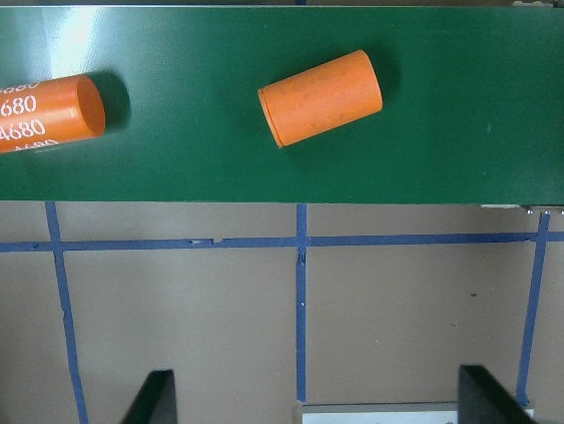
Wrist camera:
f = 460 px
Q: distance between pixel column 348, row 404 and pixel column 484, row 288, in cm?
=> 19.4 cm
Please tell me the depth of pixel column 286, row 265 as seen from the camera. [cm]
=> 46.8 cm
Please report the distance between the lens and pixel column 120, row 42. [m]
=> 0.349 m
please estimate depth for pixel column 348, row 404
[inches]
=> 20.2 in
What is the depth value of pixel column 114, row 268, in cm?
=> 47.1 cm
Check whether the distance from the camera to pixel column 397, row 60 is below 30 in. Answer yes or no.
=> yes
